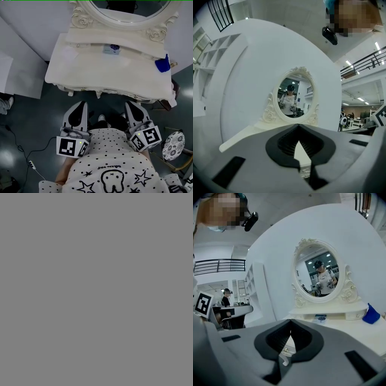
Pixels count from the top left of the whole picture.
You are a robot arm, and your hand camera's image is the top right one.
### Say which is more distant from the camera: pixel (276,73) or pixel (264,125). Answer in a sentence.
That would be pixel (276,73).

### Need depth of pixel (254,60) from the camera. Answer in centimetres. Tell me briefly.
Depth: 66.5cm.

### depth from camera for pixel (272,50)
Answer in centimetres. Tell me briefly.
Close to 71.1cm.

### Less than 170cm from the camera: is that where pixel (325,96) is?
Yes.

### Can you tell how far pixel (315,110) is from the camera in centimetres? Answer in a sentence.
Its depth is about 66.3cm.

